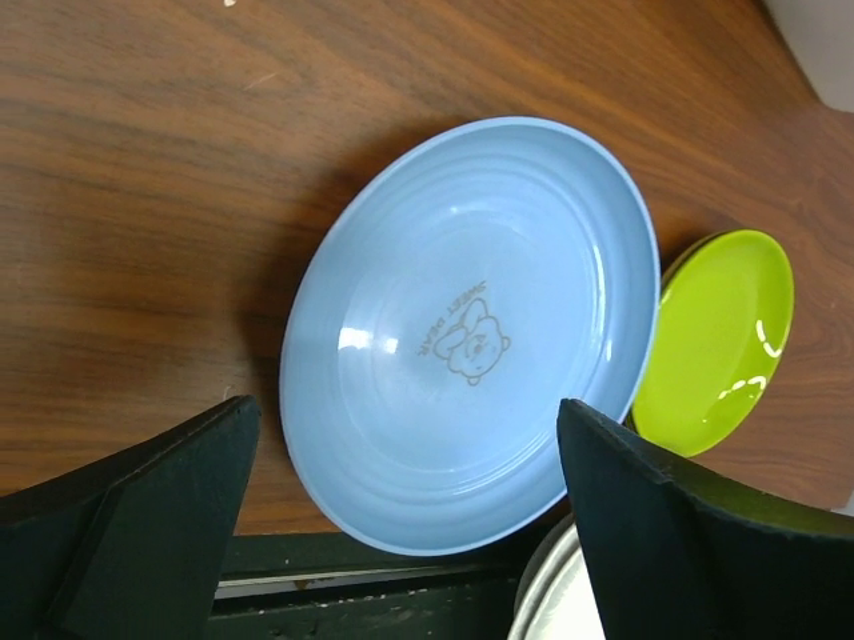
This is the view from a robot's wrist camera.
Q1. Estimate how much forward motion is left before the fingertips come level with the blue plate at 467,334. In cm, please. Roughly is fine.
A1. 8cm

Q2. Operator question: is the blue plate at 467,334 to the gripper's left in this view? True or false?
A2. false

